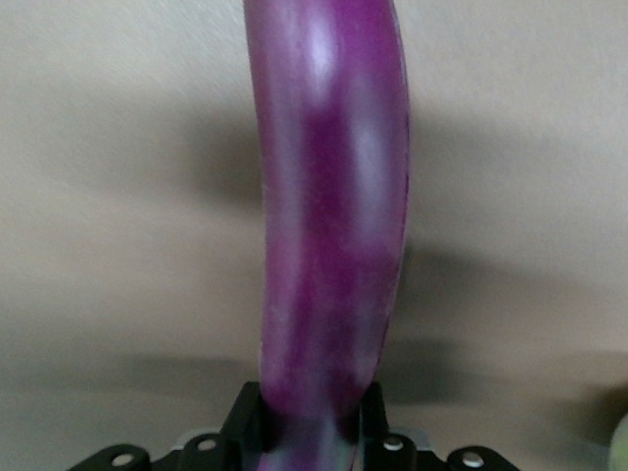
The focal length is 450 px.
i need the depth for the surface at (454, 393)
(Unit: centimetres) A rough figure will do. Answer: Roughly 17 cm.
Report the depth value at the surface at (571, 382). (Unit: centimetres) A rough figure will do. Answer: Roughly 18 cm.
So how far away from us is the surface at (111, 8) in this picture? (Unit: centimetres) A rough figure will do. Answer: Roughly 13 cm.
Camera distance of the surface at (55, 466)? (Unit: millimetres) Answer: Roughly 182 mm.
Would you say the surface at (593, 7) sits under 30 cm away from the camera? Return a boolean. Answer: True
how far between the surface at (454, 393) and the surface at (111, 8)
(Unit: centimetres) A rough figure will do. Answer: Roughly 17 cm.
